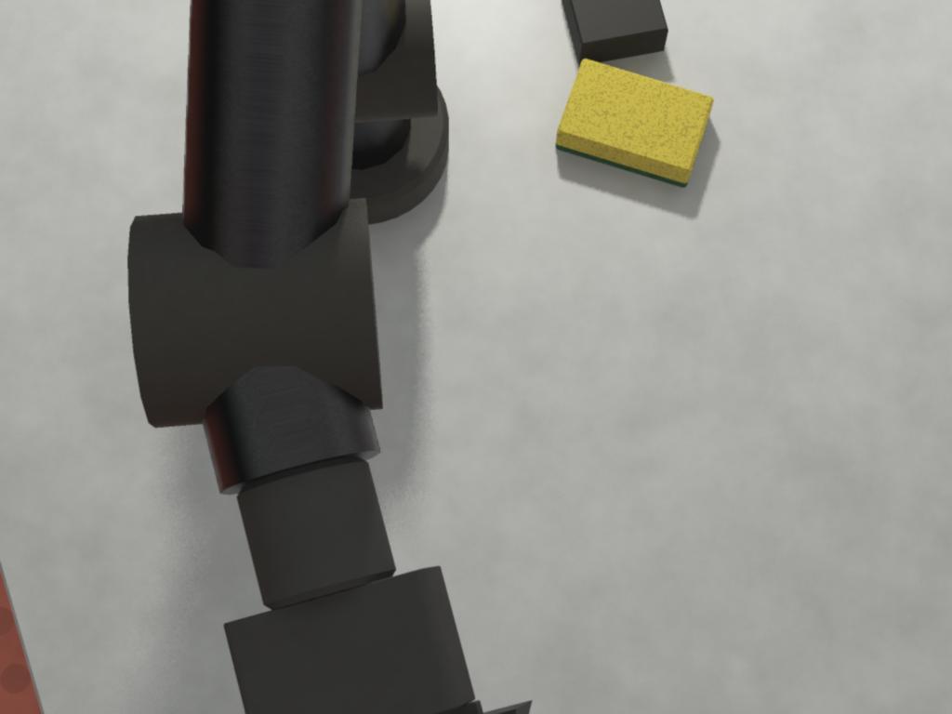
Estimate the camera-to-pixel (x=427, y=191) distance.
Roughly 118 cm.

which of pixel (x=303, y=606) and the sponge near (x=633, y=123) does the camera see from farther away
That would be the sponge near (x=633, y=123).

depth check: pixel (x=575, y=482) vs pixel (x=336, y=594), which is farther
Pixel (x=575, y=482) is the more distant one.

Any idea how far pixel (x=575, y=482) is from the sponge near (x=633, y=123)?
24 cm or so.

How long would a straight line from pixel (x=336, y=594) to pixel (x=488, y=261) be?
~47 cm

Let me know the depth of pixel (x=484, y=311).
Maybe 116 cm.

